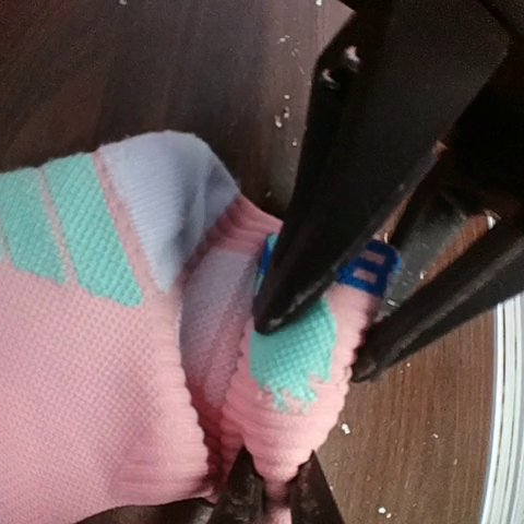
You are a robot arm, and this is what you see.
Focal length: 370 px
To center the pink sock at [83, 283] on the tool axis, the gripper moves 0.043 meters left and 0.054 meters up.
